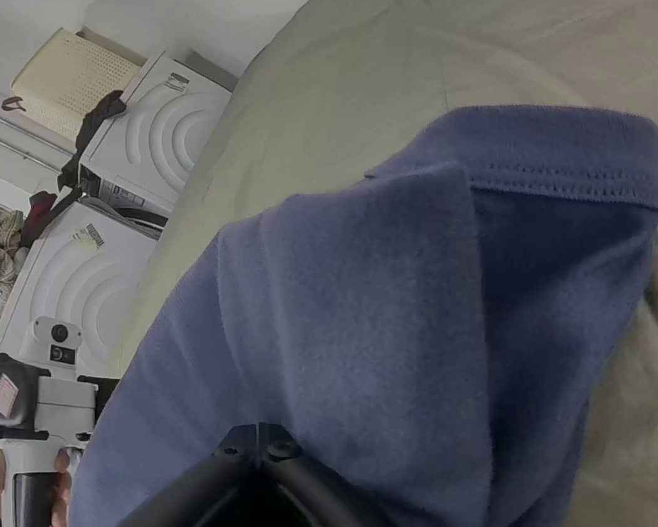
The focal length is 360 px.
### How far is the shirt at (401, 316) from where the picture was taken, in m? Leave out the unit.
0.073

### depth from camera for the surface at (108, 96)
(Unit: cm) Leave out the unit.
96.1

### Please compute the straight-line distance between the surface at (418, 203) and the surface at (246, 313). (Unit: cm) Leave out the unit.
5.4

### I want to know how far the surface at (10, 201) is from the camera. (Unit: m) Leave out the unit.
1.528

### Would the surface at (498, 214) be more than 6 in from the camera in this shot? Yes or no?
No.

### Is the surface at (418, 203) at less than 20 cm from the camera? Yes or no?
Yes.

